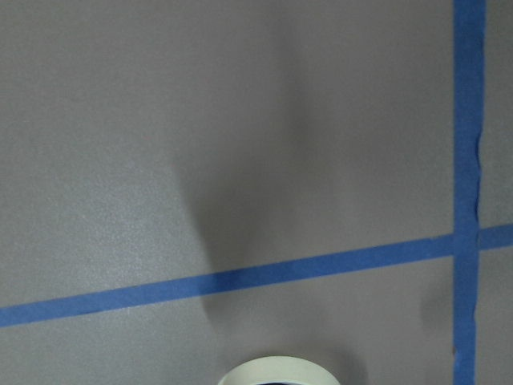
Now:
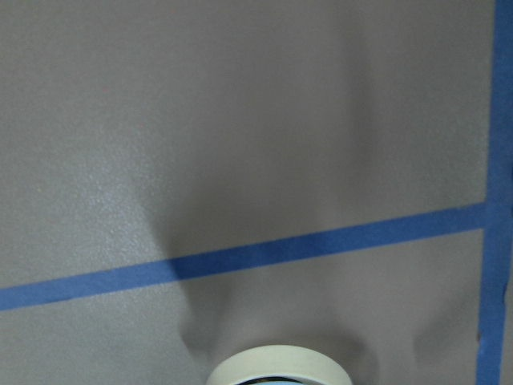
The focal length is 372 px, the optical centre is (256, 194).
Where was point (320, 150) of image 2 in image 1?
[317, 188]
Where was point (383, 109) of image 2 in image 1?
[369, 156]
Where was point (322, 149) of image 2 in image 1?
[319, 187]
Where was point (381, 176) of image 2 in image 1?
[368, 210]
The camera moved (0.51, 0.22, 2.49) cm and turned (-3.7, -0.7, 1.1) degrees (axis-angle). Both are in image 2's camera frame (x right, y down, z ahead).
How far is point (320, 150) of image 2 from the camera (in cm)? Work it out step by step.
In image 1: (317, 188)
Lens distortion: small
Corrected for the turn = (317, 188) rotated by (3.7, 0.7, -1.1) degrees = (322, 163)
Shift in y = 163 - 150 = 13 px
Pixels from centre = 163 - 194 = -31 px
Depth = (focal length · move down - pixels from centre · move ahead) / shift = (372 · 0.22 - (-31) · 2.49) / 13 = (81.84 - (-77.19)) / 13 = 159.03 / 13 = 12.2 cm
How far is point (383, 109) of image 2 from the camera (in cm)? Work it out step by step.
In image 1: (369, 156)
Lens distortion: small
Corrected for the turn = (369, 156) rotated by (3.7, 0.7, -1.1) degrees = (374, 129)
Shift in y = 129 - 109 = 20 px
Pixels from centre = 129 - 194 = -65 px
Depth = (focal length · move down - pixels from centre · move ahead) / shift = (372 · 0.22 - (-65) · 2.49) / 20 = (81.84 - (-161.85)) / 20 = 243.69 / 20 = 12.2 cm
